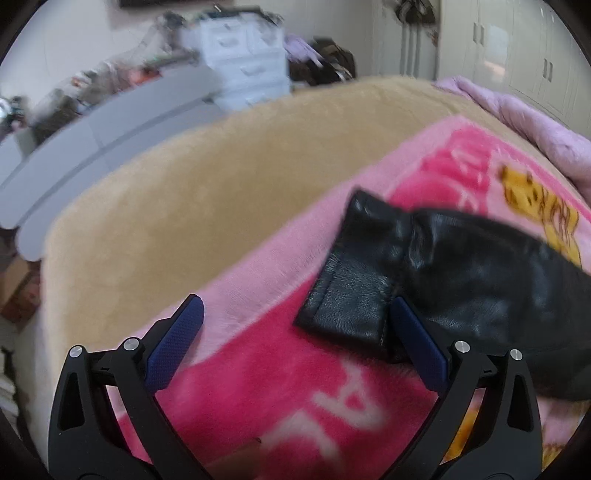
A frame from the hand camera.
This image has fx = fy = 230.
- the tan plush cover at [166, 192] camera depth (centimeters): 22.3
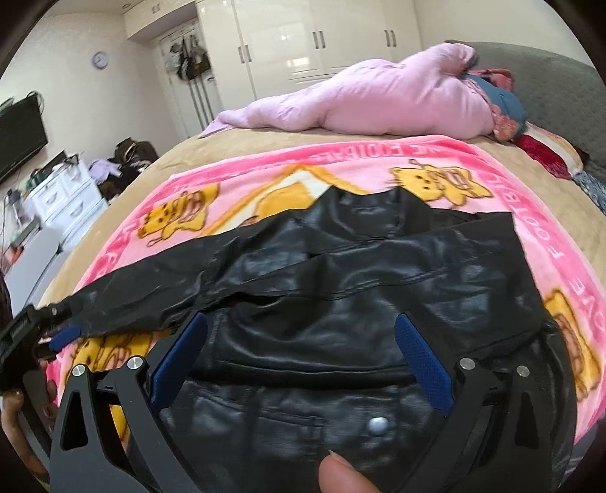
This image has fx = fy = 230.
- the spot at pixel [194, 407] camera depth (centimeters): 16.2
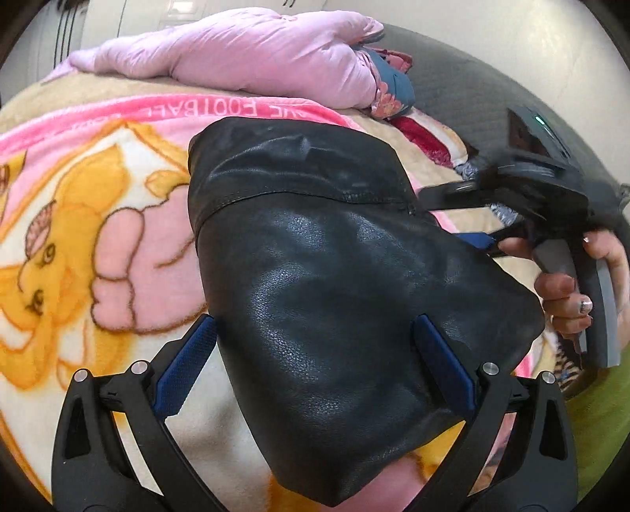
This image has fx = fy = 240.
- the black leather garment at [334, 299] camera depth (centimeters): 11.4
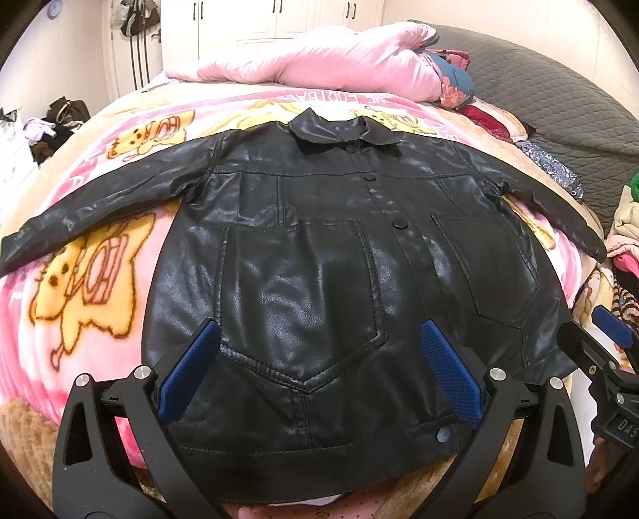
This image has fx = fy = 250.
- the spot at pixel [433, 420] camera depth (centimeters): 14.0
